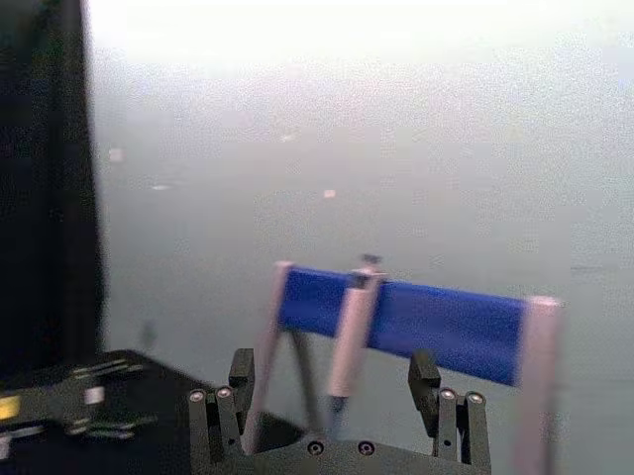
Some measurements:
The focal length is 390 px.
straight-line distance the surface at x=110, y=55 to the pipette stand located at x=451, y=339 - 97.4 cm
nearer the camera, the surface at x=333, y=121 or the pipette stand located at x=451, y=339 - the pipette stand located at x=451, y=339
est. distance the surface at x=333, y=121 to the surface at x=42, y=461 - 58.8 cm
the surface at x=42, y=101 / the surface at x=604, y=329 distance - 112.2 cm
